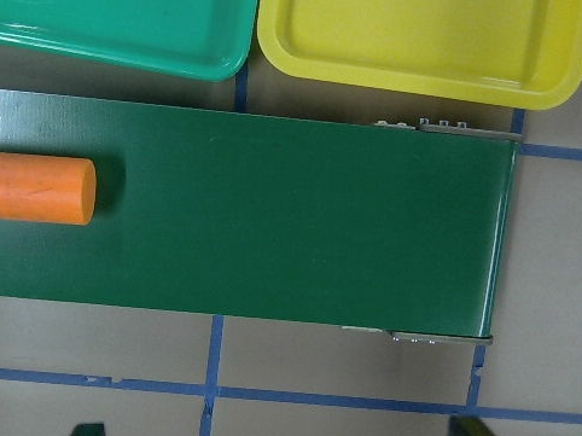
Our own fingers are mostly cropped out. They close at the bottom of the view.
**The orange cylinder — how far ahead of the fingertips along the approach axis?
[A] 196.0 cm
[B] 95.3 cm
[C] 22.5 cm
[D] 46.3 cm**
C

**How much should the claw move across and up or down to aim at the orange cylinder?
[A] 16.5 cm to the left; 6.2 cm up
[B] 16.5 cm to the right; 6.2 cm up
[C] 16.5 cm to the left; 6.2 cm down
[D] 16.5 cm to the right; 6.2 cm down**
A

